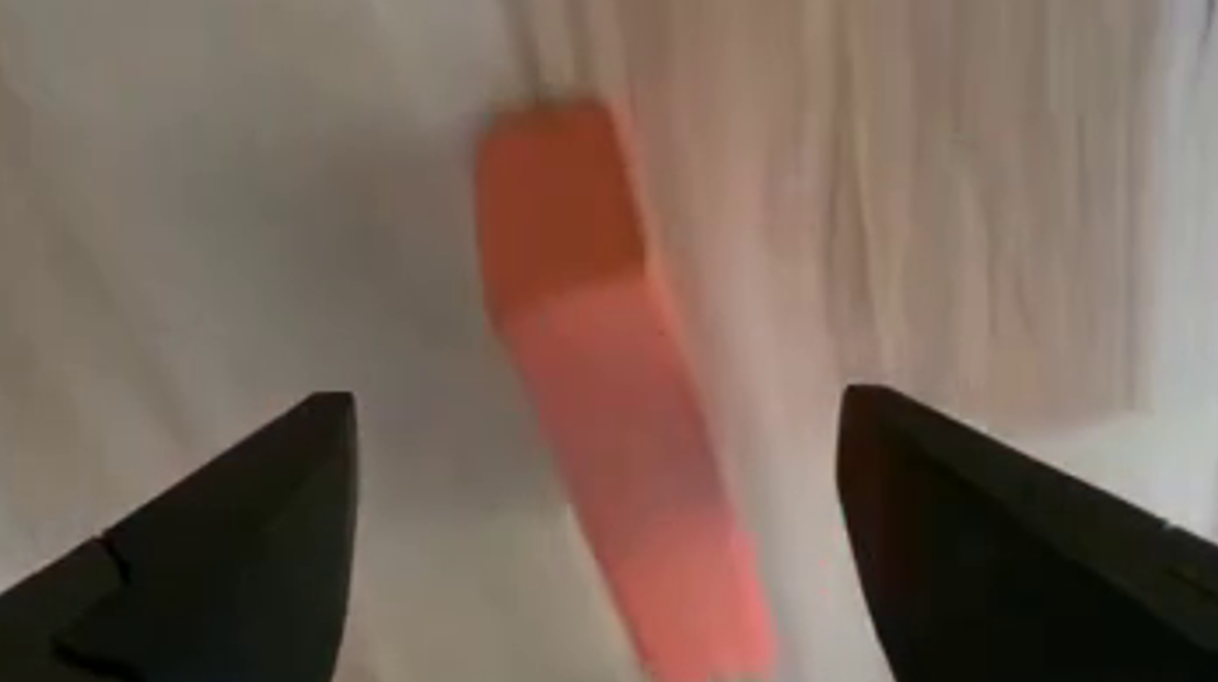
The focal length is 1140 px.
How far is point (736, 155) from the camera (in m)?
0.12
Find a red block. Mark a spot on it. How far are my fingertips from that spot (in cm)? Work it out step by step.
Where the fingertips would meet: pixel (616, 434), depth ≈ 10.9 cm
Red block: pixel (614, 438), depth ≈ 10.7 cm
Ahead = object depth − fingertip depth = 10.7 − 10.9 = -0.2 cm
Right of the fingertips ≈ 0.0 cm
Down from the fingertips ≈ 0.0 cm
Straight-line distance = √(ahead² + right² + down²) = √((-0.2)² + 0.0² + 0.0²) = 0.2 cm
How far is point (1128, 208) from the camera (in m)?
0.13
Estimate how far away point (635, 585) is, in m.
0.12
